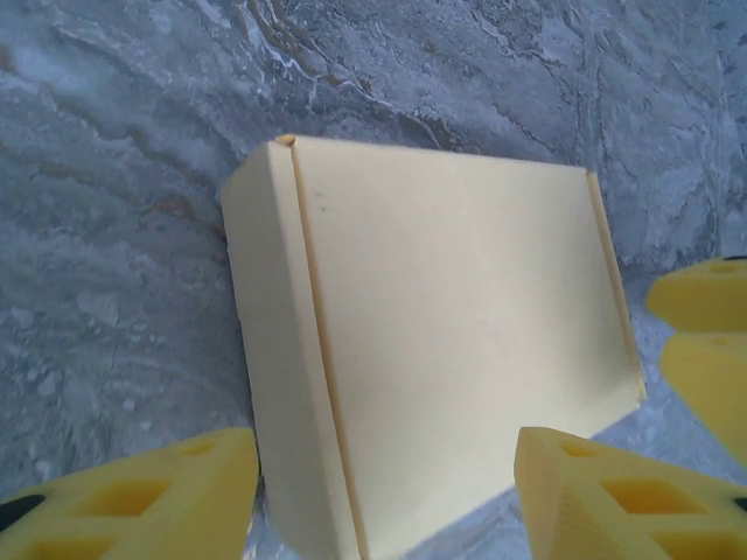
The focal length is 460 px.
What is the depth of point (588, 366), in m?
0.168
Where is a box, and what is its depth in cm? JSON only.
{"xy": [432, 300], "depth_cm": 12.6}
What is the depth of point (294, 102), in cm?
16.0
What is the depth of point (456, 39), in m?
0.221
